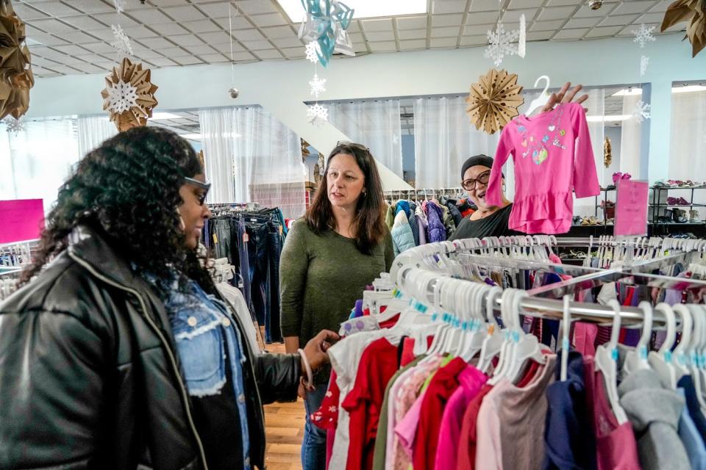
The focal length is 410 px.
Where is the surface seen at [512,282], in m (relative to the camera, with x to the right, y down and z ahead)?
(0.71, 0.21, 1.84)

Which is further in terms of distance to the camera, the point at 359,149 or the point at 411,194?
the point at 411,194

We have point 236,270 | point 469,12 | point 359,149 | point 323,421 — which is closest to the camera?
point 323,421

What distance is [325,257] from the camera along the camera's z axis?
173 centimetres

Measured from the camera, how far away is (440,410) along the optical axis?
796 millimetres

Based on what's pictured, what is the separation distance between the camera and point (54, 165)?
6895 millimetres

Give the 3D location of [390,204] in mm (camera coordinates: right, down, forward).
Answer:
(456, -375, 5035)

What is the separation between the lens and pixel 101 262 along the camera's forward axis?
2.49 feet

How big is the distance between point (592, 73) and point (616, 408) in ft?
18.9

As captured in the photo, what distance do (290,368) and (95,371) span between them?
0.59m

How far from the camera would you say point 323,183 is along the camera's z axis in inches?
74.7

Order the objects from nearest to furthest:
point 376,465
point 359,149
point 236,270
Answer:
1. point 376,465
2. point 359,149
3. point 236,270

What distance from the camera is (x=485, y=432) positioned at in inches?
28.1

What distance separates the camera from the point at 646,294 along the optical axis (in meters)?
1.41

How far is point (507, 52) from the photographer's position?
4191mm

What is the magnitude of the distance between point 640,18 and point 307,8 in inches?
165

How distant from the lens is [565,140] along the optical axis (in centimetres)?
230

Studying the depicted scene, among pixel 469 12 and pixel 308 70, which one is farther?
pixel 308 70

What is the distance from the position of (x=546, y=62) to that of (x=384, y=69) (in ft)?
6.84

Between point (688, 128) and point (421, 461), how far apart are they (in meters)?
6.61

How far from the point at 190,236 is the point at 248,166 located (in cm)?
555

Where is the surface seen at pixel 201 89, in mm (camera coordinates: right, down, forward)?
(-2252, -2154, 6078)

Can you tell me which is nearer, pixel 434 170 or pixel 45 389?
pixel 45 389
